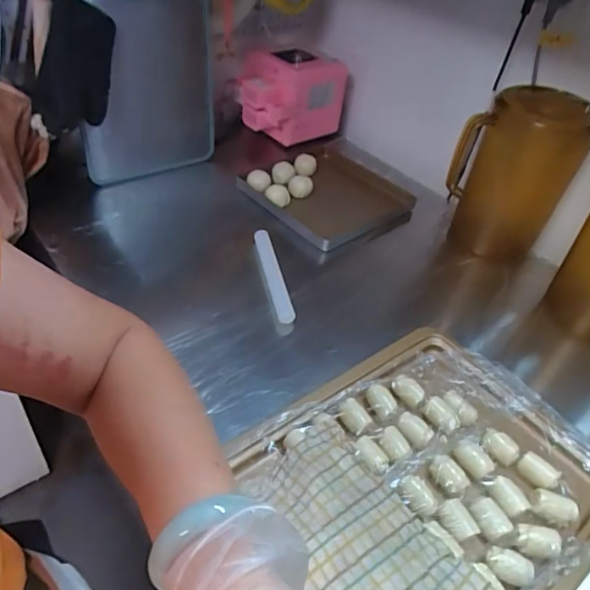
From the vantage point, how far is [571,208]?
98.0 cm

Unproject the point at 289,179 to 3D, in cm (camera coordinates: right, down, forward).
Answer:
(-1.3, -24.9, 107.5)

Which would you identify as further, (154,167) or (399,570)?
(154,167)

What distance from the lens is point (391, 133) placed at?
134.1 cm

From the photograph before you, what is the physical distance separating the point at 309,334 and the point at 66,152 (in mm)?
680

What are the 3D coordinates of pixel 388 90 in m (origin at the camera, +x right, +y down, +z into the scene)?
(0.235, -0.512, 1.259)

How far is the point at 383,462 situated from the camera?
616mm

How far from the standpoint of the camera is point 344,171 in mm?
1159

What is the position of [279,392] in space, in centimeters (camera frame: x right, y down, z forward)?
(-2.2, 13.4, 70.0)

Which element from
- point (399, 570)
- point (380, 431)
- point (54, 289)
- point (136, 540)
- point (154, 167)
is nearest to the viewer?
point (54, 289)

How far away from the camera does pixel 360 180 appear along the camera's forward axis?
3.696 feet

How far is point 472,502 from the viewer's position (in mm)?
589

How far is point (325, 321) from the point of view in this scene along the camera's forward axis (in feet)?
2.69

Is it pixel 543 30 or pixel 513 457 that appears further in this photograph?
pixel 543 30

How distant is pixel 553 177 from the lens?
87.6 centimetres

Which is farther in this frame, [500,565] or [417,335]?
[417,335]

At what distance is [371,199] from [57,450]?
1.13 metres

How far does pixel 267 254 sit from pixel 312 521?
0.49 meters

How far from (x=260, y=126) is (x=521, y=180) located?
1.965ft

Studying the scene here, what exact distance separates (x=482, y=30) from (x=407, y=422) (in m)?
0.81

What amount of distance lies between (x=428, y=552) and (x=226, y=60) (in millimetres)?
1012

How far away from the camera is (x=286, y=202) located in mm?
1017

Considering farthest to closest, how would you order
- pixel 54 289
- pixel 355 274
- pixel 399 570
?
pixel 355 274 > pixel 399 570 > pixel 54 289
